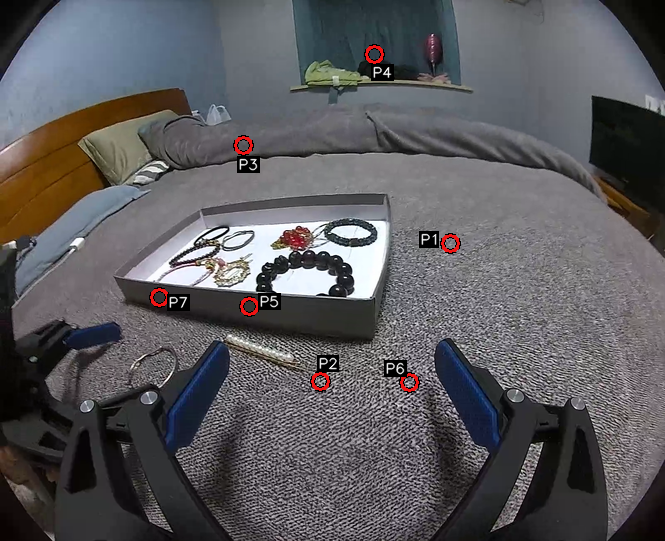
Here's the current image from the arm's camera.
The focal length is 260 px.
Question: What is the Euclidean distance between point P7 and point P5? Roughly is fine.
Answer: Best guess: 4 inches.

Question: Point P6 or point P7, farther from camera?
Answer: That would be point P7.

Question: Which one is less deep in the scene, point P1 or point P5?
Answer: Point P5 is closer.

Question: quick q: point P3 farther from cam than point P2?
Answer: Yes.

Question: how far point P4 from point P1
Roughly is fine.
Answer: Roughly 113 inches.

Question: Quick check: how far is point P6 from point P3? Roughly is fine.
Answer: The distance is about 36 inches.

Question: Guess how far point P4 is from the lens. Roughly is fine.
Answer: About 76 inches from the camera.

